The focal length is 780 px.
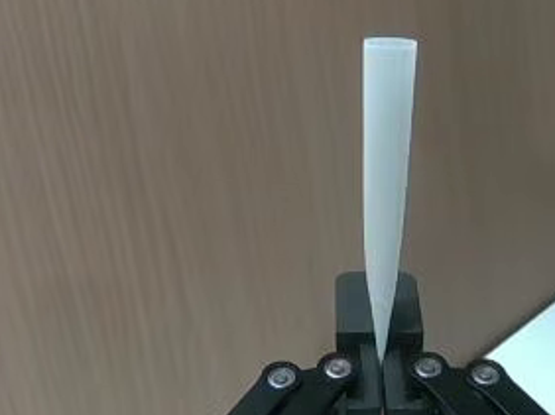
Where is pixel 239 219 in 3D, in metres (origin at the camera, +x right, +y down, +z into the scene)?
(-0.022, 0.006, 0.477)

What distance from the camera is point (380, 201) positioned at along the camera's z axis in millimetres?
153

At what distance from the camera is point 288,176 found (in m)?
0.495

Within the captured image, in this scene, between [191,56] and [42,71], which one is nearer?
[42,71]

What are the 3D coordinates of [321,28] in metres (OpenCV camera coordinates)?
(0.029, -0.115, 0.490)

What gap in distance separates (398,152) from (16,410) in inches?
12.70

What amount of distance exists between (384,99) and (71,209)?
0.293 m

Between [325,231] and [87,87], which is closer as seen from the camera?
[87,87]

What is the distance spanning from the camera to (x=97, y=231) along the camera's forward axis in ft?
1.383

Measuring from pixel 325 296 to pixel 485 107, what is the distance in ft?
0.674

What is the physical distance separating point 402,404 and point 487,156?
49.1 centimetres

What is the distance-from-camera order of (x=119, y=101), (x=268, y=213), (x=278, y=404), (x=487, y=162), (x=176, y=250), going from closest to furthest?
(x=278, y=404) → (x=119, y=101) → (x=176, y=250) → (x=268, y=213) → (x=487, y=162)

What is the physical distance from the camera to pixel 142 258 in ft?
1.449

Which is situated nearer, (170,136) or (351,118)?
(170,136)

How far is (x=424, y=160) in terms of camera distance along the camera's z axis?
1.875 feet

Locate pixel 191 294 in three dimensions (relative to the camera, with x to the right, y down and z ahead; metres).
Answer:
(-0.049, 0.050, 0.467)

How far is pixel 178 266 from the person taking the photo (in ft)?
1.500

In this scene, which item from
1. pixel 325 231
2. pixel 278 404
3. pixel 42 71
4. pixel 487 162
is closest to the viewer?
pixel 278 404

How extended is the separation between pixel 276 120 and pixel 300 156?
3.1cm

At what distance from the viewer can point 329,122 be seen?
1.666 ft

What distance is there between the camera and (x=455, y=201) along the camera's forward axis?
60.4cm

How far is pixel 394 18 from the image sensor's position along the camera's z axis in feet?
1.732

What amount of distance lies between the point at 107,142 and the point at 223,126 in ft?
0.240
